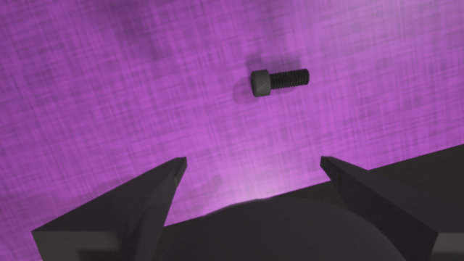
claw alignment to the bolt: right by 26 mm / up by 45 mm
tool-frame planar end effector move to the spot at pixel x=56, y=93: left by 188 mm / up by 31 mm
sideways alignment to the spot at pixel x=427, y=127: right by 195 mm
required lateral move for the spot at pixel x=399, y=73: right
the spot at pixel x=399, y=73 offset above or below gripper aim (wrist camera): up by 50 mm
